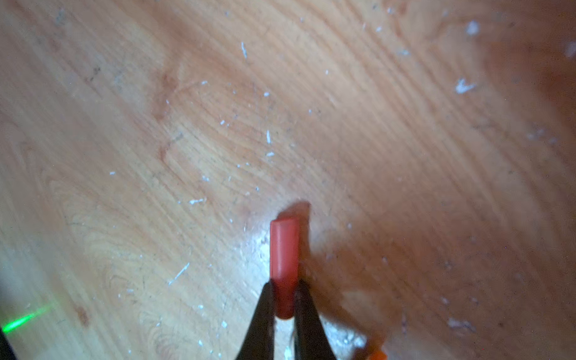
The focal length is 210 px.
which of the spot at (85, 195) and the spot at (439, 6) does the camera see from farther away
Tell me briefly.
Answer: The spot at (85, 195) is the farther one.
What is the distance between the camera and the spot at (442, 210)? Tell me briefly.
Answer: I'd say 7.9 cm.
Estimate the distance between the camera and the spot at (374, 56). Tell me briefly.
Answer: 8.0 cm, roughly.
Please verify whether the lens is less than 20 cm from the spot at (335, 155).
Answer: Yes
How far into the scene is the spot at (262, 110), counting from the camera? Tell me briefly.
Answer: Close to 9.7 cm.
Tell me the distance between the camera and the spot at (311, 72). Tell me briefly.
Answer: 8.8 cm.
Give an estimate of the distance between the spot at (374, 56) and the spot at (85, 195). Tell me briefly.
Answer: About 19.4 cm.
